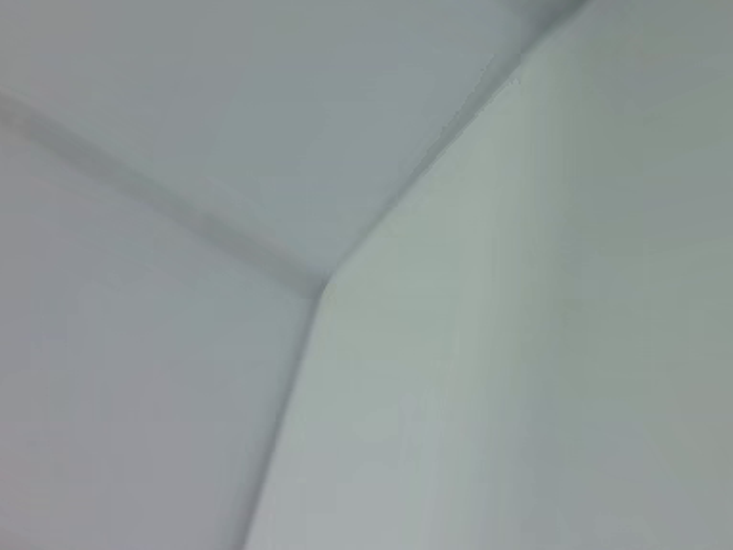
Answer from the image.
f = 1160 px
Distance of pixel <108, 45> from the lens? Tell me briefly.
1059 millimeters from the camera.
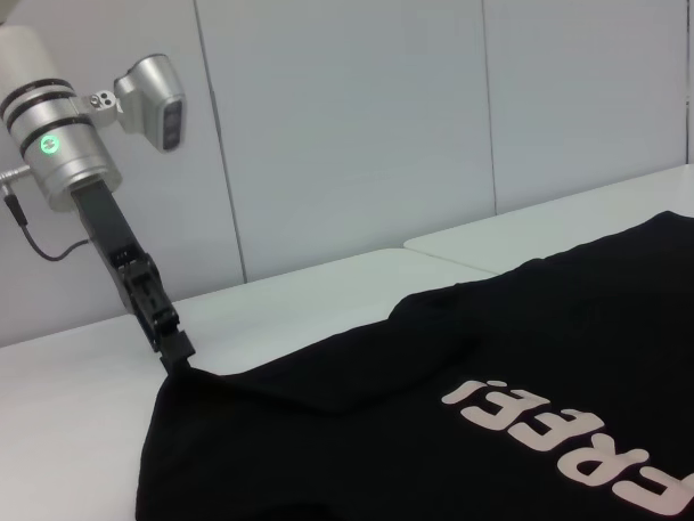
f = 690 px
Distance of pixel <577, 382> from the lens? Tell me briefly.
472 millimeters from the camera.
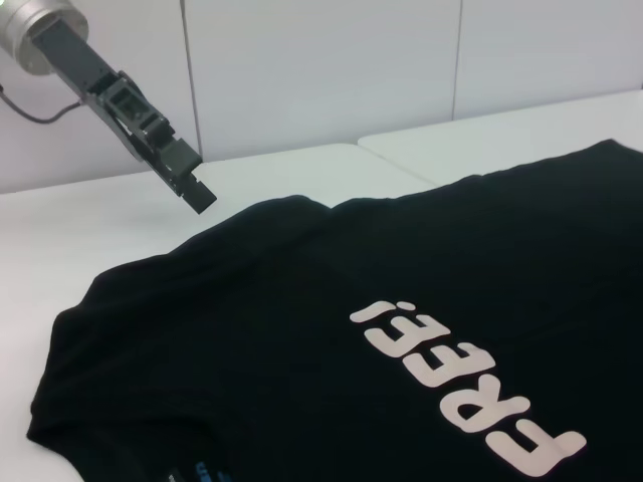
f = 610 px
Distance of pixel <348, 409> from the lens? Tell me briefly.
345 millimeters from the camera.
